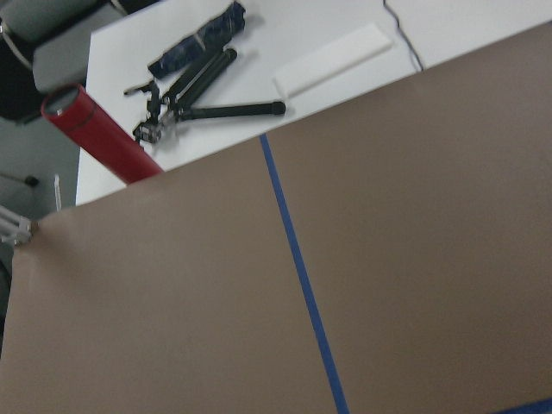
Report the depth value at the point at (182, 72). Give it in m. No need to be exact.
0.77
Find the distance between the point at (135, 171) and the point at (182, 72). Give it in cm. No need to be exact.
27
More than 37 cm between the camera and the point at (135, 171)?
yes
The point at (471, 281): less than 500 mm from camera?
yes
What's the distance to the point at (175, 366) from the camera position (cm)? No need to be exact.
43
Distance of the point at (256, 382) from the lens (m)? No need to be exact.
0.39
